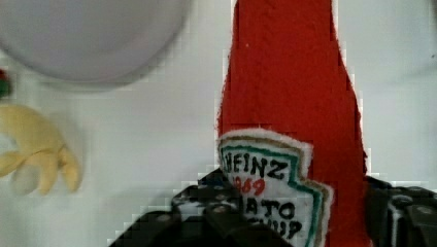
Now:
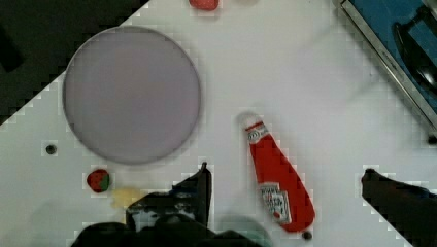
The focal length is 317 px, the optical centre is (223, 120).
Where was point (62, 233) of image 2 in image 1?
out of view
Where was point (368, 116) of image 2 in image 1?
out of view
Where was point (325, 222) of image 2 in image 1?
out of view
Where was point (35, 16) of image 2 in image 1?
out of view
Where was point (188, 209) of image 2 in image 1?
on the gripper
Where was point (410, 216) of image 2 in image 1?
on the gripper
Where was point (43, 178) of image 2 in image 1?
out of view
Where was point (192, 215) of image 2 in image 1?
on the gripper
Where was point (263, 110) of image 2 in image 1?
hidden
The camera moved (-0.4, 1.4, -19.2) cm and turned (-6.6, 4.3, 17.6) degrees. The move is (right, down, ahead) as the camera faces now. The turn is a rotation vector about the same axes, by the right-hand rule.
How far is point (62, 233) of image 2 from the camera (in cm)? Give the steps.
Same point in image 1: out of view, so can't triangulate
Depth by eye ≈ 54.7 cm
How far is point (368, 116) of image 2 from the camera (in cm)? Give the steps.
Same point in image 1: out of view, so can't triangulate
Depth by eye ≈ 57.0 cm
